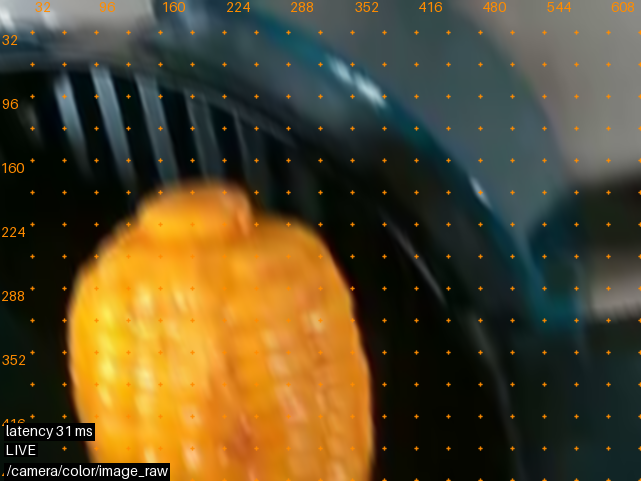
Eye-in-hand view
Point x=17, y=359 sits 18.6 cm from the camera.
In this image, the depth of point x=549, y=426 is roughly 17.5 cm.
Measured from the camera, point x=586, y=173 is 27.8 cm away.
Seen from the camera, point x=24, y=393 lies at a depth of 18.2 cm.
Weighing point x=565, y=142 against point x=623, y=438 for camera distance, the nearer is point x=623, y=438.
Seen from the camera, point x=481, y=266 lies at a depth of 17.8 cm.
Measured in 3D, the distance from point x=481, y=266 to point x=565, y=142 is 11.3 cm.
